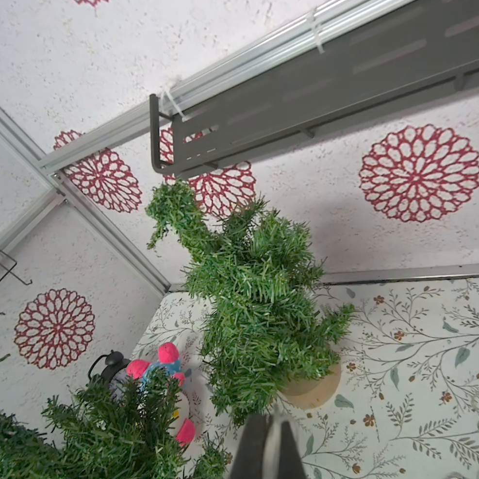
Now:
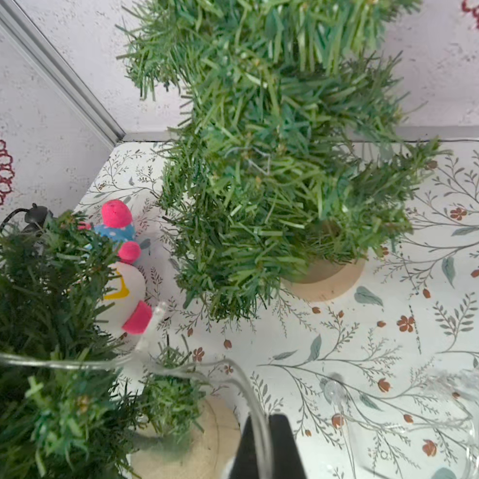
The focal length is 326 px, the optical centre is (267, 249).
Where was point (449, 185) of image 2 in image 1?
[392, 315]
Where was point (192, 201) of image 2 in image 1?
[219, 351]
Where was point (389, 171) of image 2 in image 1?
[326, 324]
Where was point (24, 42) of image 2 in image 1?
[108, 238]
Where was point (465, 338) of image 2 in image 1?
[407, 427]
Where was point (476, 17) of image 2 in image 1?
[385, 213]
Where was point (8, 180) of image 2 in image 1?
[91, 332]
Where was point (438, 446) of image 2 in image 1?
out of view
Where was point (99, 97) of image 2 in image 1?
[154, 263]
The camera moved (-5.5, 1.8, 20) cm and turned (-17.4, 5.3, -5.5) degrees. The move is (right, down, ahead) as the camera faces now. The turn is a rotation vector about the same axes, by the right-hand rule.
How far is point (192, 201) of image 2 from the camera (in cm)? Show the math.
Same point in image 1: (219, 351)
Lens distortion: small, but non-square pixels can throw off triangulation
Estimated depth ~ 26.2 cm
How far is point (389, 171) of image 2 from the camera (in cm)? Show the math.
Same point in image 1: (326, 324)
Lens distortion: small, but non-square pixels can throw off triangulation
Estimated depth ~ 23.7 cm
